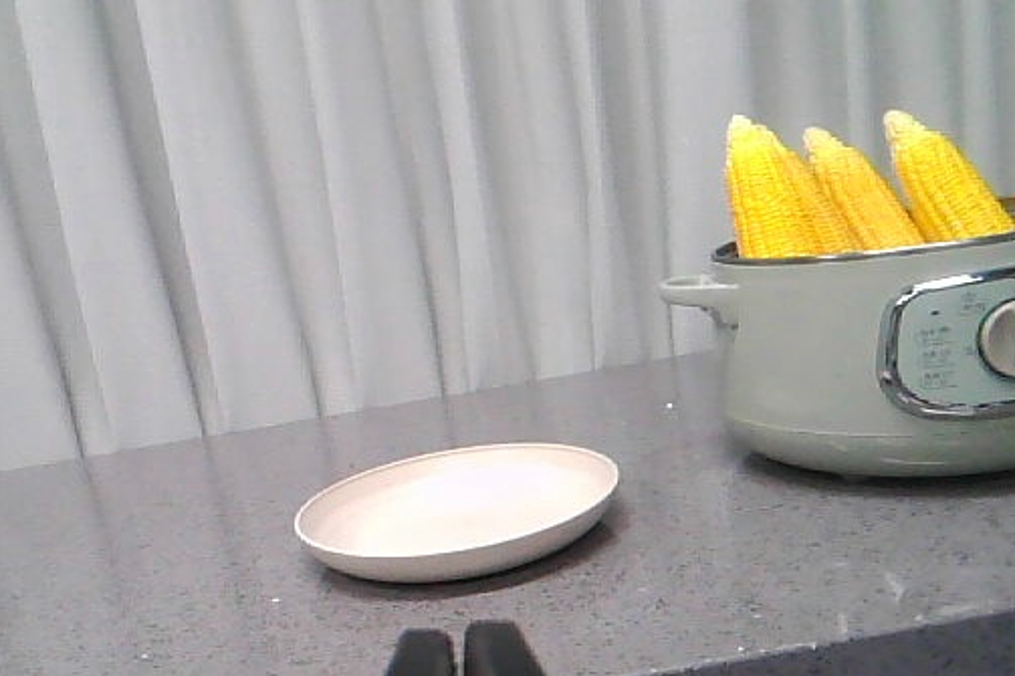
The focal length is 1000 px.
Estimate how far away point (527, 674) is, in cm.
10.2
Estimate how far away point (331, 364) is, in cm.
103.6
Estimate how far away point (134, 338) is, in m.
1.002
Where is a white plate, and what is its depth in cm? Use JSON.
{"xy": [465, 513], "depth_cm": 63.2}
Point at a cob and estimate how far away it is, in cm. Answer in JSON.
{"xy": [953, 202], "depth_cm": 65.5}
